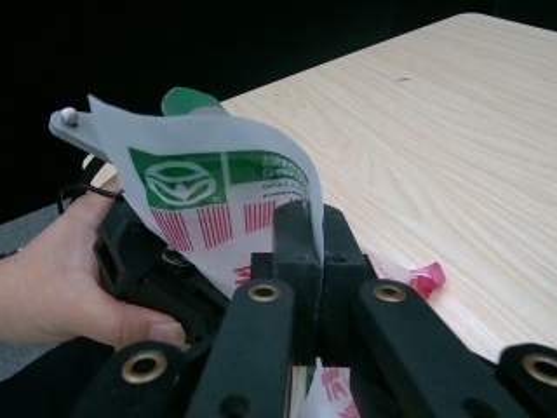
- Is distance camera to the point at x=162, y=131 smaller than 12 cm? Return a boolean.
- True
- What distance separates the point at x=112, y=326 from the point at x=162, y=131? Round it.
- 12 cm
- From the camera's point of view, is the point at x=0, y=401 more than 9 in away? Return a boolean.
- True
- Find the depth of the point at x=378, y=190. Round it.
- 32 cm
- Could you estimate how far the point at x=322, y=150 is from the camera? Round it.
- 37 cm
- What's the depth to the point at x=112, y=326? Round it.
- 18 cm
